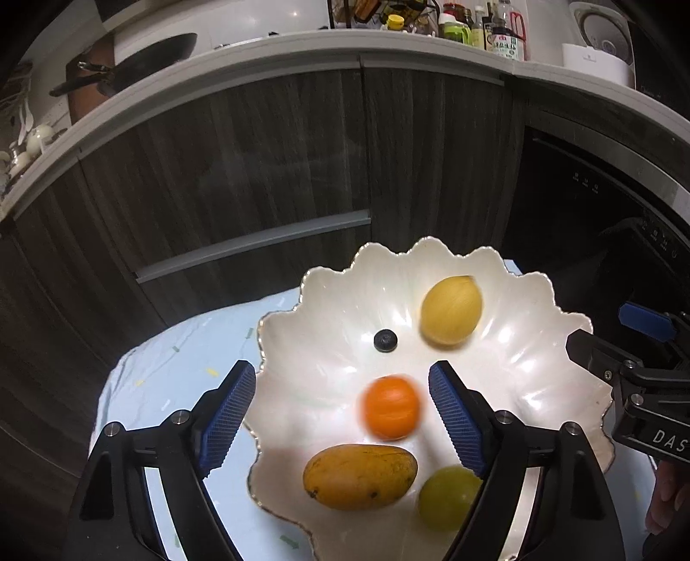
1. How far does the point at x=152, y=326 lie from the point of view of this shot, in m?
0.604
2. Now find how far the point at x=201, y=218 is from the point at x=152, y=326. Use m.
0.375
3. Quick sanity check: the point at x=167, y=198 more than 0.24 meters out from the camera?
Yes.
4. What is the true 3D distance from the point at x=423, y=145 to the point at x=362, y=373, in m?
0.484
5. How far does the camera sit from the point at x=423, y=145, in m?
0.476
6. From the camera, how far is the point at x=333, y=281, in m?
0.235
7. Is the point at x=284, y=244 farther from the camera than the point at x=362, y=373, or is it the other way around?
point at x=284, y=244
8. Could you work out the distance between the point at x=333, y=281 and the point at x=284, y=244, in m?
0.357
